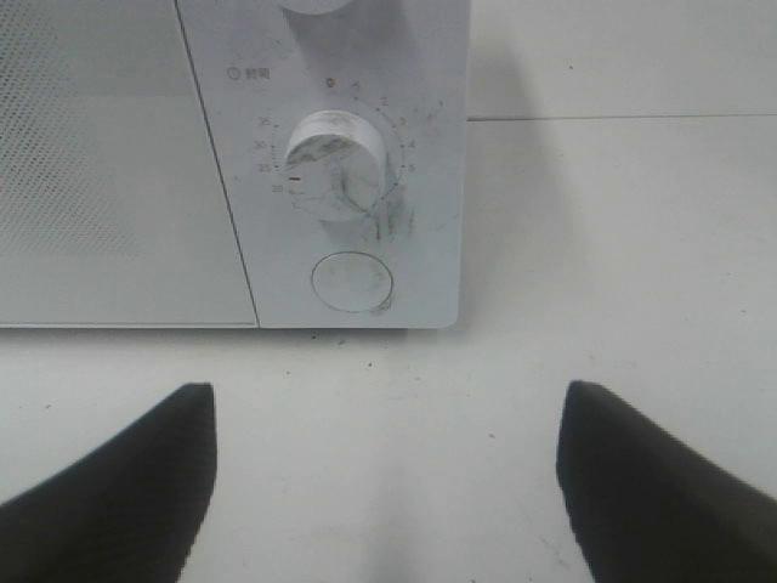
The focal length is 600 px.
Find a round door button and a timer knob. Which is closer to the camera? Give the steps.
Round door button: at (352, 282), depth ≈ 26.4 cm
Timer knob: at (338, 164), depth ≈ 20.9 cm
Comparison: 20.9 < 26.4
Closer to the camera: timer knob
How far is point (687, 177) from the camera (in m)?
0.415
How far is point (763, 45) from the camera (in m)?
0.597
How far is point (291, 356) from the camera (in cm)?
29.4
